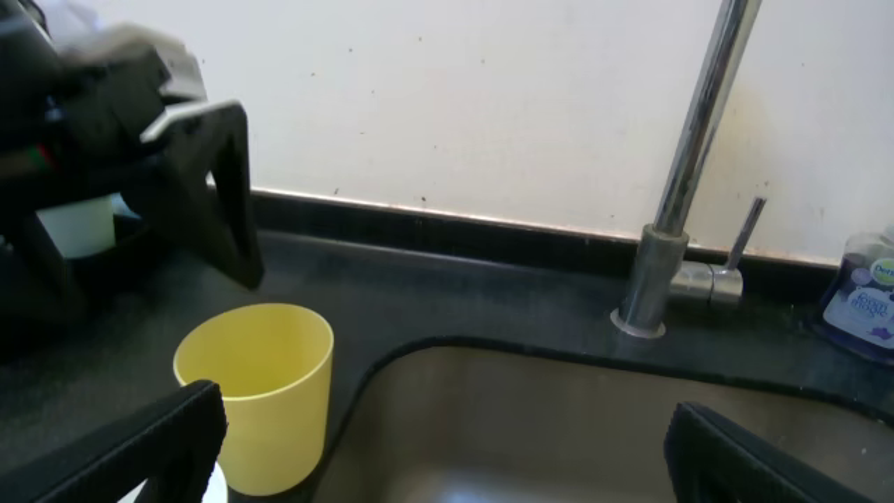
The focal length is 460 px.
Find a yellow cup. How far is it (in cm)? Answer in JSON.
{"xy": [259, 348], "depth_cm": 25.1}
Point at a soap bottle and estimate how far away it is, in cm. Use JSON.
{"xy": [855, 315], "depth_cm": 36.6}
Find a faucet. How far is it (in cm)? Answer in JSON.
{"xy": [665, 278], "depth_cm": 35.3}
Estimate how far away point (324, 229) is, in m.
0.48
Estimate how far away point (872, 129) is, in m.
0.39
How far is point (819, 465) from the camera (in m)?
0.34
